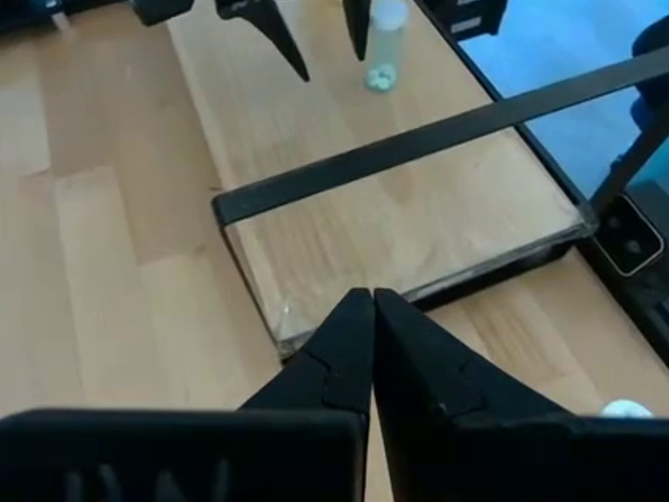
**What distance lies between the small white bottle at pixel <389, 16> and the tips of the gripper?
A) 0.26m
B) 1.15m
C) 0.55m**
A)

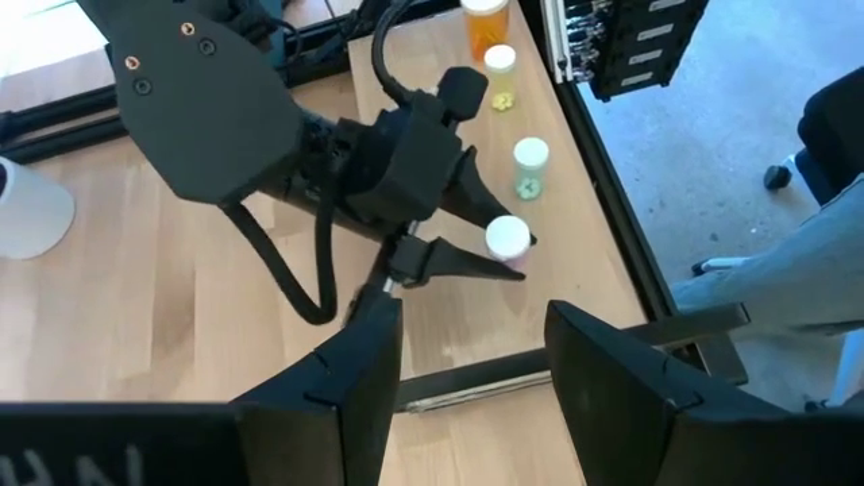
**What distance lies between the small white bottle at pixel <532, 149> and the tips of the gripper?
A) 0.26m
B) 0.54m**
A)

